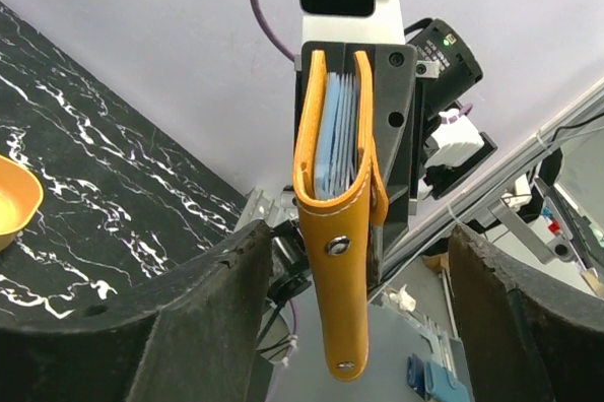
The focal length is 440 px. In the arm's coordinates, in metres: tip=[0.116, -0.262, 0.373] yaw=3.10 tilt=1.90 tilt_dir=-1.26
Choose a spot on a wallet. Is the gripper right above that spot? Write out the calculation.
Wallet: pixel (338, 184)
Going straight down, the gripper lands: below the image
Offset right in the image ~ -0.023 m
Offset up in the image ~ -0.023 m (measured in the arm's xy plane; from this camera angle, the point appears above the landing spot)
Image right, in the arm's axes = (cos(yaw), sin(yaw)) = (cos(3.10), sin(3.10)) = (-0.999, 0.042)
Image up, in the arm's axes = (-sin(yaw), cos(yaw)) = (-0.042, -0.999)
Move = offset right * image right + offset up * image up = -0.023 * (-0.999, 0.042) + (-0.023) * (-0.042, -0.999) = (0.024, 0.022) m
New position = tip + move = (0.116, -0.262) + (0.024, 0.022) = (0.140, -0.240) m
Length of the move = sqrt(0.024**2 + 0.022**2) = 0.033 m
Lined up (within 0.02 m)? 0.033 >= 0.02, so no
